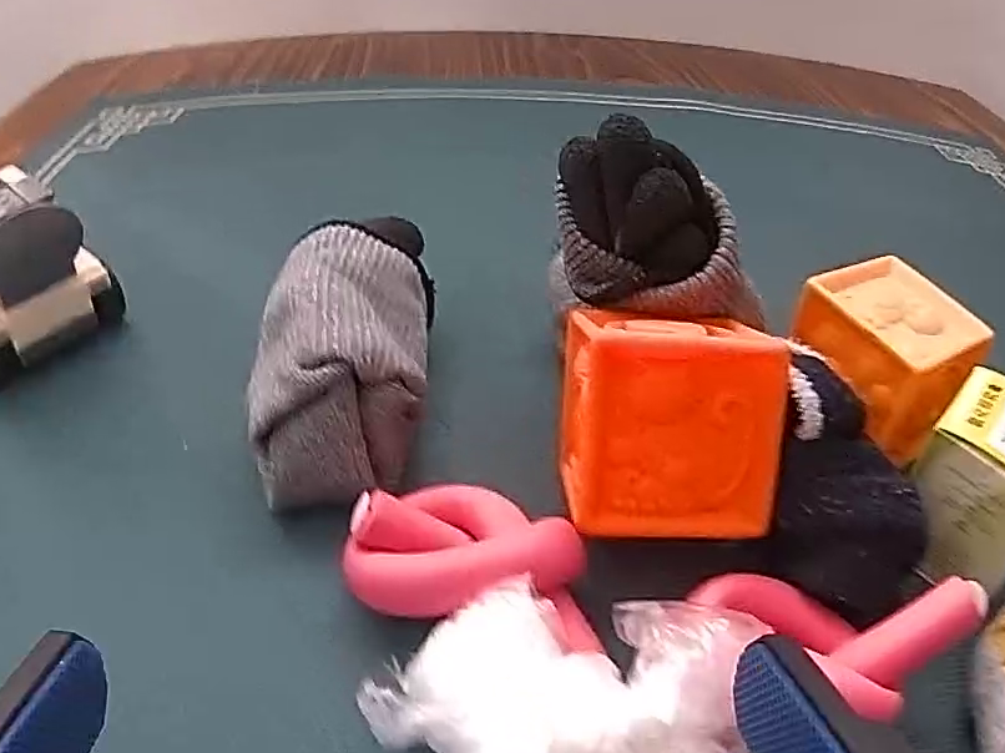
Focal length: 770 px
A lid slides in horizontally and hides the toy car only after hiding the sock at (646, 232). From which side of the image does it enter: left or right?
(A) left (B) right
Answer: B
Left or right: which direction should I push the toy car to widen its gap from the photo's centre line?
(A) left (B) right
Answer: A
